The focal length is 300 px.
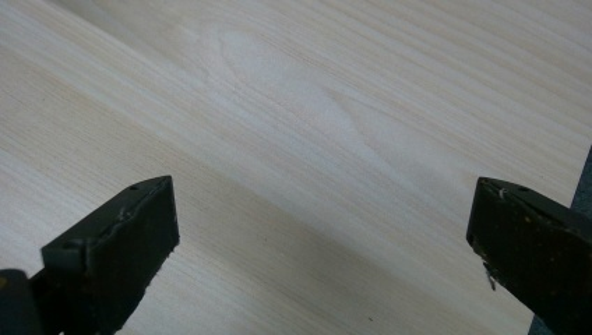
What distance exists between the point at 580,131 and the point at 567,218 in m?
0.154

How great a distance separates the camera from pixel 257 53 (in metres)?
0.171

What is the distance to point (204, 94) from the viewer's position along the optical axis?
0.538 ft

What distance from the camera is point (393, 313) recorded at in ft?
0.474

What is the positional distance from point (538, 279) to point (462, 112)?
0.409 ft

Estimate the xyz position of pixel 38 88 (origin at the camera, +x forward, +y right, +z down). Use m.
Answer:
(0.159, -0.136, -0.042)

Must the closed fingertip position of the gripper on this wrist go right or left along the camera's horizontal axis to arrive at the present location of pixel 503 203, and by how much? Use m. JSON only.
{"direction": "right", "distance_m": 0.042}

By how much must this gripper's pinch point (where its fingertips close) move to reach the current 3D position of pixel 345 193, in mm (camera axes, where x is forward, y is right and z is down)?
(44, 17, 7)

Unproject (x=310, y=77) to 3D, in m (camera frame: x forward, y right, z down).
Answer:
(0.170, 0.009, -0.050)

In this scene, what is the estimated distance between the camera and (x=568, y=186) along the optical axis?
0.541 feet

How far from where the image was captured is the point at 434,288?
148 millimetres

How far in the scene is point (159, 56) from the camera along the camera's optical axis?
0.167 meters

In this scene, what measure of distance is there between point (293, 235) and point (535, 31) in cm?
19.4

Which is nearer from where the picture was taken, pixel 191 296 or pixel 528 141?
pixel 191 296

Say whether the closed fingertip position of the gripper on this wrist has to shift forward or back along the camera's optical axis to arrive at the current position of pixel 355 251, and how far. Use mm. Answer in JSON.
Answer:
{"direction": "forward", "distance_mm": 38}

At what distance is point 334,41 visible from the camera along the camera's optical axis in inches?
6.94

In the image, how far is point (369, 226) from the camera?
0.502ft

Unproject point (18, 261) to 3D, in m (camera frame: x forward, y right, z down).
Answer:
(0.139, -0.128, 0.044)

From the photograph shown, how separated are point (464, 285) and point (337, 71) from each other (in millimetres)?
130

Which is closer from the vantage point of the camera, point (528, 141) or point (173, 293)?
point (173, 293)

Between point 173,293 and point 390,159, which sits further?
point 390,159

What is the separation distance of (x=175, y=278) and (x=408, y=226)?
117 millimetres

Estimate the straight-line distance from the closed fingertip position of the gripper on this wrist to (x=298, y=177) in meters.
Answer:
0.045

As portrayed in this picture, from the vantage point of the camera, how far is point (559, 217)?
2.54 inches

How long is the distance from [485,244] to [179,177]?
0.132 meters
